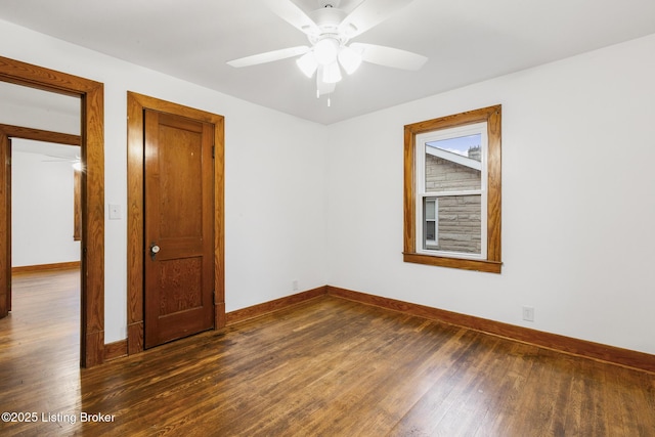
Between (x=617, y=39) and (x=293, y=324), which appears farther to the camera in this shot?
(x=293, y=324)

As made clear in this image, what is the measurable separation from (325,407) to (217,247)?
2014 mm

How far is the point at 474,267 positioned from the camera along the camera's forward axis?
3.14 m

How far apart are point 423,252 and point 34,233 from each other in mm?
7892

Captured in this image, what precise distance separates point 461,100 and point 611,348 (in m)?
2.63

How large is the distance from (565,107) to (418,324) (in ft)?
8.31

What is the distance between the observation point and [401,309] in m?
3.73

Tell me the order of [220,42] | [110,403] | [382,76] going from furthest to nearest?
[382,76] > [220,42] > [110,403]

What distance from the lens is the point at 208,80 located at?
9.81ft

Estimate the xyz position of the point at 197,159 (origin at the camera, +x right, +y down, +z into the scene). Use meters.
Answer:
(-1.37, -0.62, 3.11)

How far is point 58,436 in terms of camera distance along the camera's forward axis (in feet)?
5.39

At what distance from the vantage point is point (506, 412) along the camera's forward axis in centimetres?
185

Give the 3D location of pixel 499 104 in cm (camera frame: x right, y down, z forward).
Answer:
(173, -114, 296)

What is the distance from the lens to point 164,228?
287 centimetres

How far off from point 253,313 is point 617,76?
416 centimetres

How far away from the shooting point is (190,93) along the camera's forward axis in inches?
120

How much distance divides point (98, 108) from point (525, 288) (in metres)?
4.15

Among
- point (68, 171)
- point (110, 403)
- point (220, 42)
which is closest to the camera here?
point (110, 403)

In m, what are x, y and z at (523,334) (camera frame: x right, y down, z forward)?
(1.88, 1.11, 2.84)

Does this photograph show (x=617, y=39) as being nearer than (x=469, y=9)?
No

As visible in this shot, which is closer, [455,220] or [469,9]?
[469,9]

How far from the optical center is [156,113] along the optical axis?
2.80m

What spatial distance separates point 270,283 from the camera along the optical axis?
3805 mm
